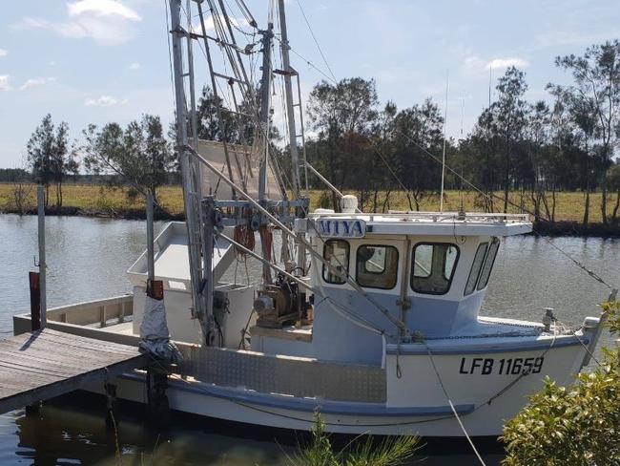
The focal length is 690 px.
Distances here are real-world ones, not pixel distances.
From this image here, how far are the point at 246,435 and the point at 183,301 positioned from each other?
7.29 feet

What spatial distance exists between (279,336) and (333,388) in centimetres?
116

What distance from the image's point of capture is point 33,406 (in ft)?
33.1

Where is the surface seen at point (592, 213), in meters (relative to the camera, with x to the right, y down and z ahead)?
(21.20, -1.47, 51.72)

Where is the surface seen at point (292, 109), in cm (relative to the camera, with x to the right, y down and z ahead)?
(-28, -194, 1084)

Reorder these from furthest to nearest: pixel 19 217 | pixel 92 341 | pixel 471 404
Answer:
pixel 19 217
pixel 92 341
pixel 471 404

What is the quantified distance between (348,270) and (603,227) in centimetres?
4075

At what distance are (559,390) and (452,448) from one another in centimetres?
500

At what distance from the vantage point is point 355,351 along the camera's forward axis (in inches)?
356

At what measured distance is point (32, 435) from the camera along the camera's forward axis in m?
9.50

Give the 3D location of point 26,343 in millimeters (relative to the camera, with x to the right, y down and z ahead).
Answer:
(-4036, 1567, 9812)

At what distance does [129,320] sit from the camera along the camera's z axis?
1275 centimetres

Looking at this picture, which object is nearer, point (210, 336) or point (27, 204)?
point (210, 336)

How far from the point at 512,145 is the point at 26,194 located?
47657 mm

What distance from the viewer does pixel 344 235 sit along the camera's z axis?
28.4 ft

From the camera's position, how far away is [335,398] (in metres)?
8.65

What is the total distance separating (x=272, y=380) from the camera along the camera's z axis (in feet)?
29.3

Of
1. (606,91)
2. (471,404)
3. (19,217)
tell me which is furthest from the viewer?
(19,217)

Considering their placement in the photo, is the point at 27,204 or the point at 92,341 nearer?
the point at 92,341

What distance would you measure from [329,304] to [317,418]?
4891 mm

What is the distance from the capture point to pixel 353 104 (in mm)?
48500

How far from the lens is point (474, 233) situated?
8.24 m

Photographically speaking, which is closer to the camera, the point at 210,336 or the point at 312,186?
the point at 210,336
